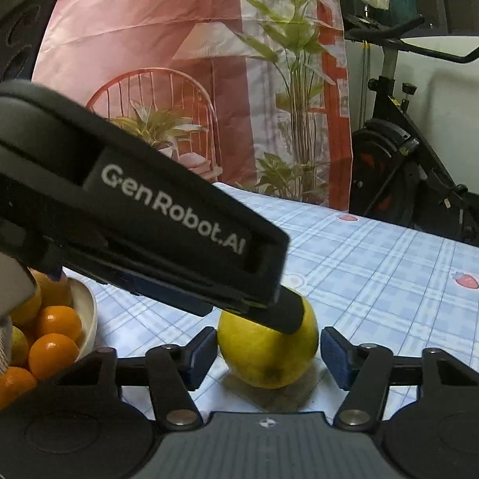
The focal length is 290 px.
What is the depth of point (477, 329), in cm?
17.5
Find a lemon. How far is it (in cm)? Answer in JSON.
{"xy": [268, 358], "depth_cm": 11.9}
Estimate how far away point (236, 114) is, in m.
0.82
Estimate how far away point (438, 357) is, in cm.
8.0
